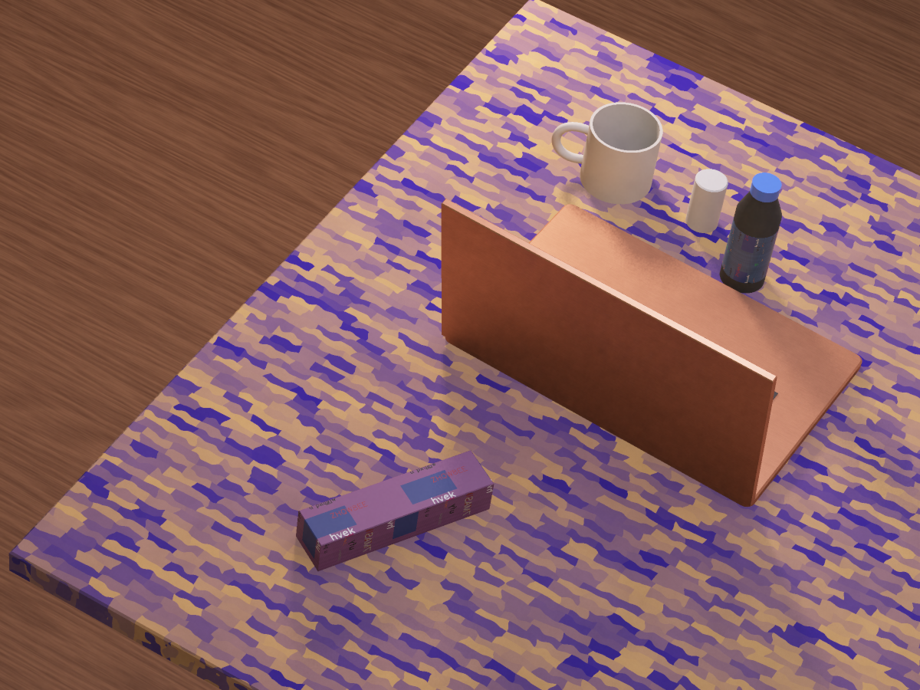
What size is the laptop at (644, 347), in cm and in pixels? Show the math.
Physical size ~ 41.9 cm
Edges: (441, 240), (807, 434)
Apparent size = sqrt((807 - 441)**2 + (434 - 240)**2) = 414 px
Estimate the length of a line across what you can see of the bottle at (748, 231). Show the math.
Physical size ~ 4.6 cm
Edges: (732, 227), (775, 238)
Apparent size = sqrt((775 - 732)**2 + (238 - 227)**2) = 44 px
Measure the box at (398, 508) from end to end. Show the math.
Physical size ~ 19.1 cm
Edges: (300, 543), (489, 476)
Apparent size = sqrt((489 - 300)**2 + (543 - 476)**2) = 201 px
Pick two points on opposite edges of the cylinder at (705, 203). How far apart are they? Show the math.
Physical size ~ 7.0 cm
Edges: (698, 232), (714, 169)
Apparent size = sqrt((714 - 698)**2 + (232 - 169)**2) = 65 px
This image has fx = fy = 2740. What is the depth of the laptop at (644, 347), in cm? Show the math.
Distance from the camera = focal length * physical size / apparent size = 2740 * 41.9 / 414 = 277.3 cm
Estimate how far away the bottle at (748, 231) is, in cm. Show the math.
Distance from the camera = focal length * physical size / apparent size = 2740 * 4.6 / 44 = 286.5 cm
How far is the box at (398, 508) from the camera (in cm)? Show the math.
Distance from the camera = focal length * physical size / apparent size = 2740 * 19.1 / 201 = 260.4 cm
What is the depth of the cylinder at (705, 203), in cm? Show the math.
Distance from the camera = focal length * physical size / apparent size = 2740 * 7.0 / 65 = 295.1 cm
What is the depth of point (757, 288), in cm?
284.8
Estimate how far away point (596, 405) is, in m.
2.67
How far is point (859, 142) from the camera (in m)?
4.28
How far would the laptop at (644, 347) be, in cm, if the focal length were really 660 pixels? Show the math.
Distance from the camera = focal length * physical size / apparent size = 660 * 41.9 / 414 = 66.8 cm
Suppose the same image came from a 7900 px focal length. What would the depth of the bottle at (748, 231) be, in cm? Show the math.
Distance from the camera = focal length * physical size / apparent size = 7900 * 4.6 / 44 = 825.9 cm
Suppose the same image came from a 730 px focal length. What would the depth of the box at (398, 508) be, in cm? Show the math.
Distance from the camera = focal length * physical size / apparent size = 730 * 19.1 / 201 = 69.4 cm
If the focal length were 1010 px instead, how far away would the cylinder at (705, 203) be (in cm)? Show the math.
Distance from the camera = focal length * physical size / apparent size = 1010 * 7.0 / 65 = 108.8 cm
